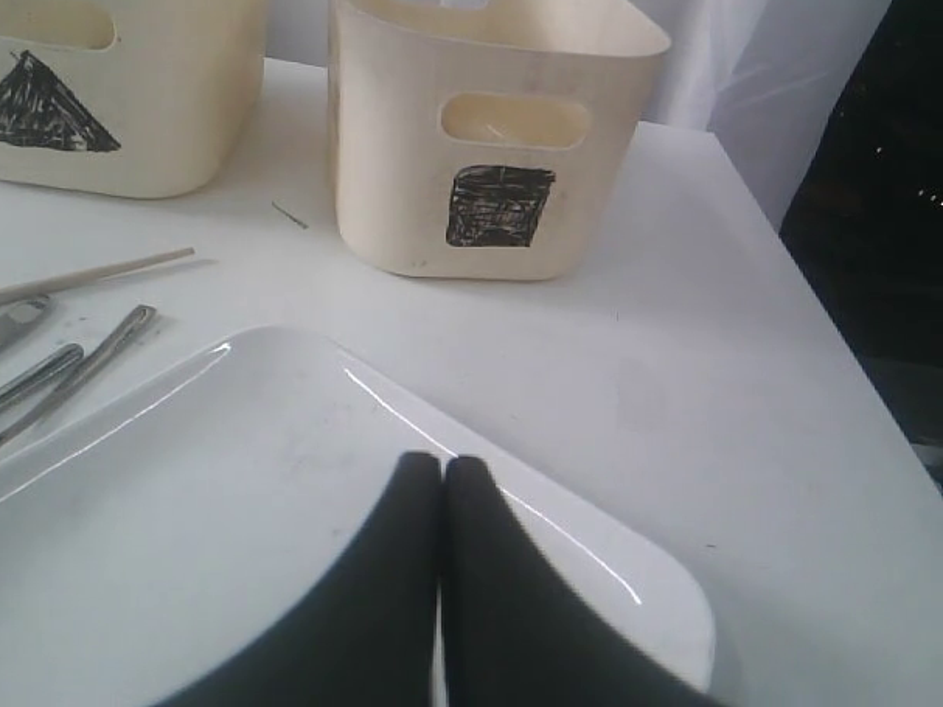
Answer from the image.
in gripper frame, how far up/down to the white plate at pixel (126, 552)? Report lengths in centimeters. It's 10.1cm down.
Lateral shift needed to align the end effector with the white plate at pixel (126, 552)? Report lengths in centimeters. 10.8cm left, approximately.
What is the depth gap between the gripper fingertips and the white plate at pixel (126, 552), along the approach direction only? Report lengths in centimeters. 12.0cm ahead.
